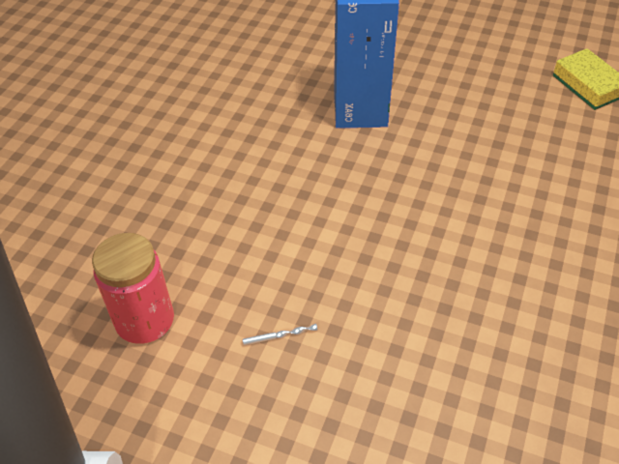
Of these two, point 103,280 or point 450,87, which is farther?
point 450,87

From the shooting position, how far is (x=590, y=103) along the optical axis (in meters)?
1.078

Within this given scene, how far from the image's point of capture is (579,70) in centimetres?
108.9

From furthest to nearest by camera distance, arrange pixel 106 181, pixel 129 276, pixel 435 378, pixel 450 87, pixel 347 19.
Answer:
1. pixel 450 87
2. pixel 106 181
3. pixel 347 19
4. pixel 435 378
5. pixel 129 276

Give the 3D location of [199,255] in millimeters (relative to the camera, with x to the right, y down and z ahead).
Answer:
(-137, 29, 916)

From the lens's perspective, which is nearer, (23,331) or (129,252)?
(23,331)

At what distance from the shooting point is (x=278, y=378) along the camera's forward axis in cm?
80.6

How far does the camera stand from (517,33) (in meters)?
1.199

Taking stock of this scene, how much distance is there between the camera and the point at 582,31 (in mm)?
1199

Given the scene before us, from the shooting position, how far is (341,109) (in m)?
1.033

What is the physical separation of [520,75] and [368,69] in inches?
11.35

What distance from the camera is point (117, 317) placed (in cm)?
79.5

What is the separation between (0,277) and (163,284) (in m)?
0.374

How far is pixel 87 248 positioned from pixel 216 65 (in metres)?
0.389

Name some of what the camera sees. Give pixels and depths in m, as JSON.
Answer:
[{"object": "box", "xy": [364, 62], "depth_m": 0.970}]

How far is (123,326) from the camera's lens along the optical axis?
80.6 centimetres

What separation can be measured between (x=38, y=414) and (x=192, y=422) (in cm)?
29.6

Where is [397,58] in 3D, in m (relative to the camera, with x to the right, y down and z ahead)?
(0.138, -0.274, 1.162)
